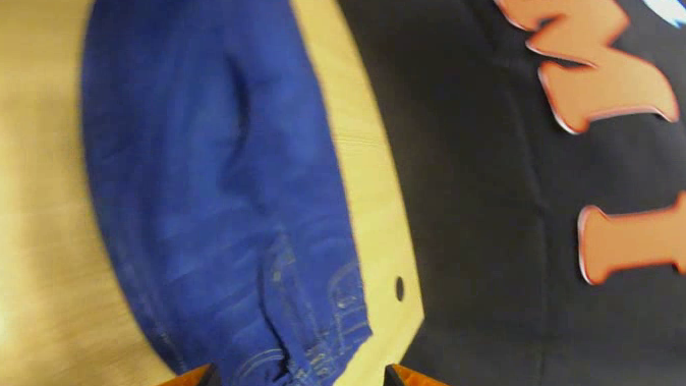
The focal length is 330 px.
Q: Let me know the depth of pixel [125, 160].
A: 17.8 cm.
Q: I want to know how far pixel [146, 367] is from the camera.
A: 15.0 cm.
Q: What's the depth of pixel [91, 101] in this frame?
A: 15.9 cm.
